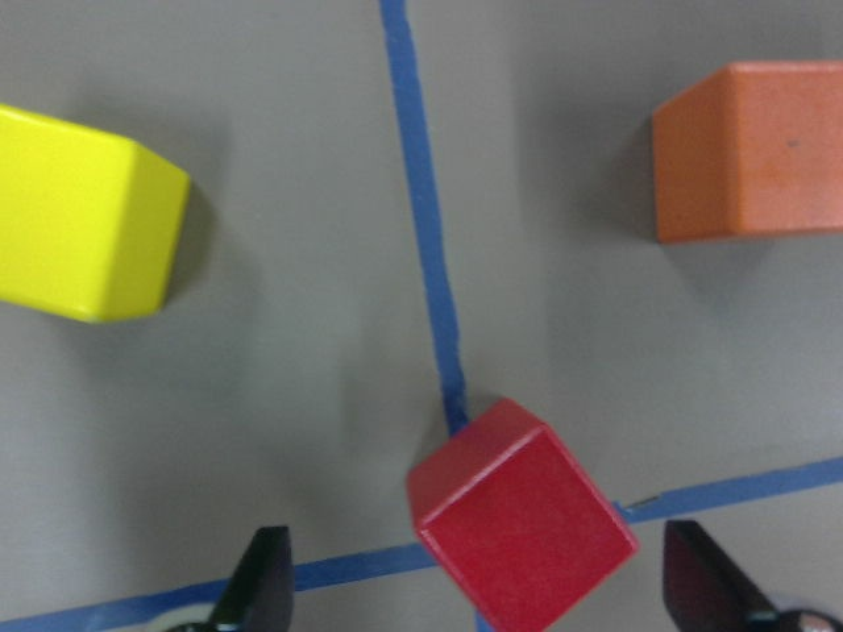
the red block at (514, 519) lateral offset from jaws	Right: 0.013m.
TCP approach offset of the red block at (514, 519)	0.013m.
